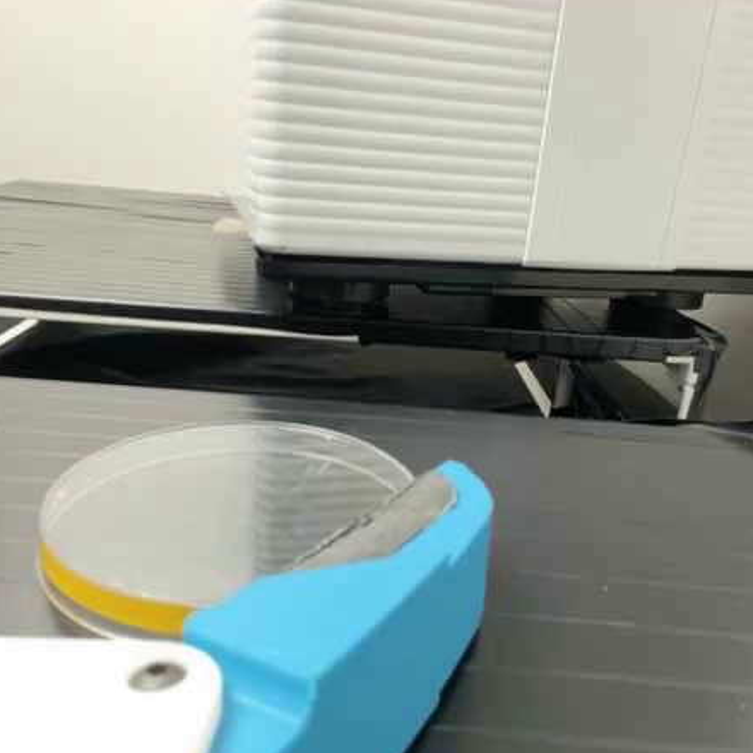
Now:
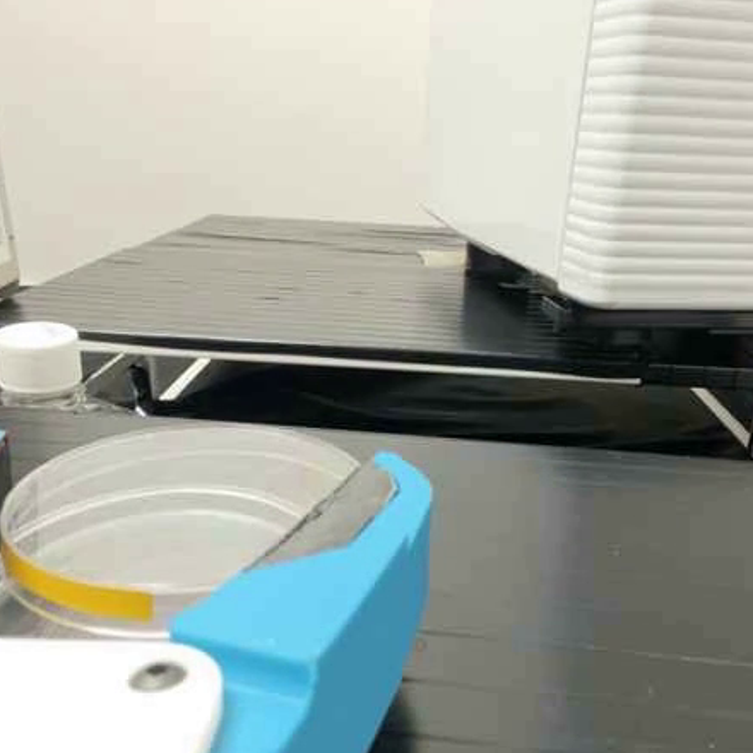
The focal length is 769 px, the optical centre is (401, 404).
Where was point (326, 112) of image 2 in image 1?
[160, 76]
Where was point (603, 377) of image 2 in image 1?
[323, 336]
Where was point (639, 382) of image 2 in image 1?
[359, 339]
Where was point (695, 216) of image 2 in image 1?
[362, 159]
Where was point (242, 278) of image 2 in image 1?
out of view
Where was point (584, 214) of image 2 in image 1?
[253, 155]
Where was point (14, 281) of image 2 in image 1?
out of view
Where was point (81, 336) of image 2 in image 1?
out of view
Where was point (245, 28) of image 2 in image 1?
out of view
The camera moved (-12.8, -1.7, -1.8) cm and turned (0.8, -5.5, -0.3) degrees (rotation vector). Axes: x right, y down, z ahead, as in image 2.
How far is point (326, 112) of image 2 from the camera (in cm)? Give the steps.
Same point in image 1: (160, 76)
Lens distortion: small
Corrected for the turn = (160, 76) rotated by (-0.8, 5.5, 0.3) degrees = (242, 95)
Disparity in x = 242 - 326 = -84 px
Pixels from centre = 242 - 401 = -159 px
Depth = (focal length × move right - pixels from centre × move ahead) / disparity = (769 × (-12.8) - (-159) × (-1.8)) / (-84) = (-9843.2 - 286.2) / (-84) = -10129.4 / (-84) = 120.6 cm
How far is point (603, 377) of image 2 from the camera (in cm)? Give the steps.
Same point in image 1: (323, 336)
Lens distortion: small
Corrected for the turn = (323, 336) rotated by (-0.8, 5.5, 0.3) degrees = (397, 347)
Disparity in x = 397 - 603 = -206 px
Pixels from centre = 397 - 401 = -4 px
Depth = (focal length × move right - pixels from centre × move ahead) / disparity = (769 × (-12.8) - (-4) × (-1.8)) / (-206) = (-9843.2 - 7.2) / (-206) = -9850.4 / (-206) = 47.8 cm
